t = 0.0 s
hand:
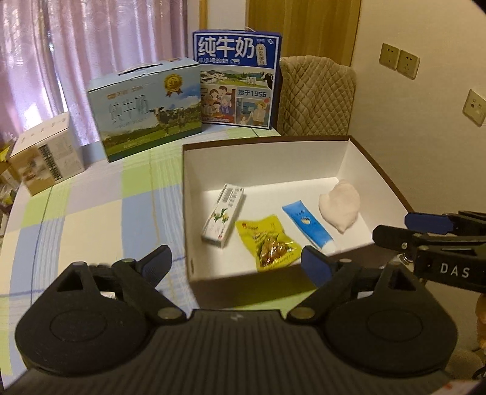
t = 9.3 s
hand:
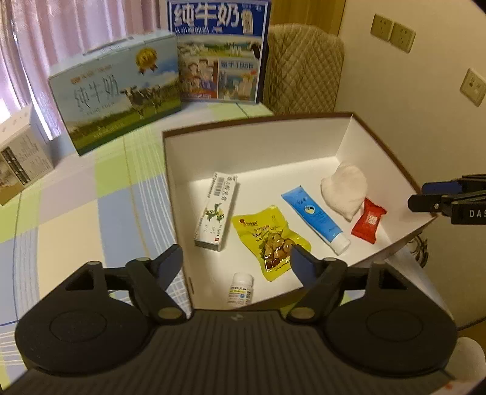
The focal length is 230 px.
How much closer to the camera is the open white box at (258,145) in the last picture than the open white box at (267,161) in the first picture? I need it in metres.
0.064 metres.
